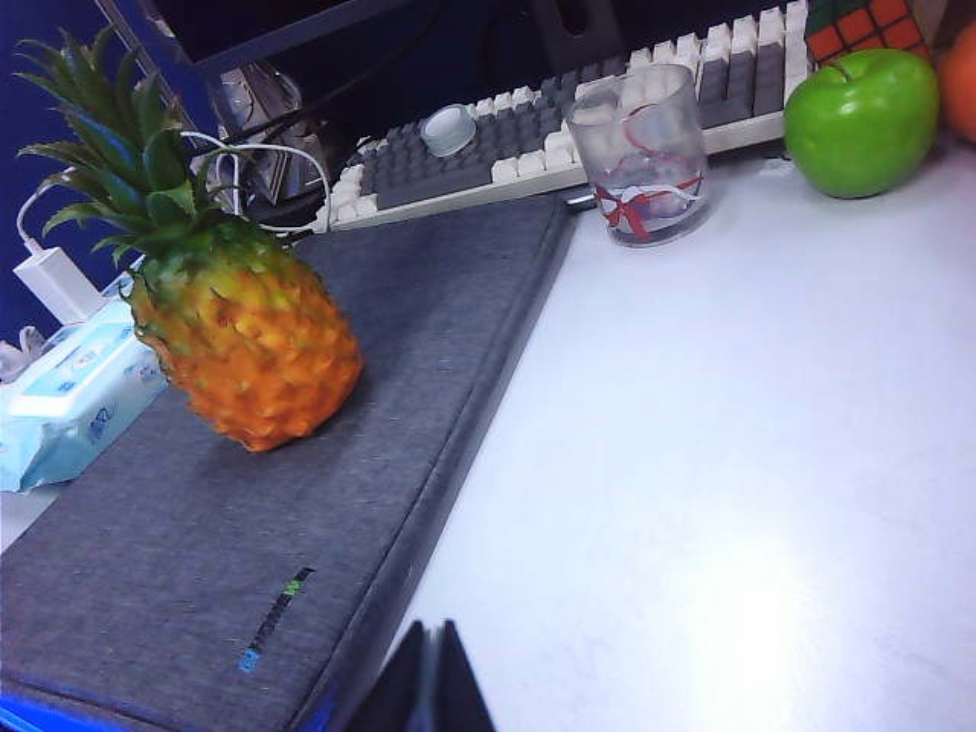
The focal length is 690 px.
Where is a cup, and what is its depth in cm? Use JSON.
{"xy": [641, 153], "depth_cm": 41.7}
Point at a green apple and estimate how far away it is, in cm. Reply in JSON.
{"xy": [857, 121], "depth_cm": 37.3}
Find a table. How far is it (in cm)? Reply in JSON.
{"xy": [732, 505], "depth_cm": 28.8}
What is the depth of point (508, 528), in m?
0.326
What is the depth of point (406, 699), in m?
0.080
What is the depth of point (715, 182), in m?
0.487
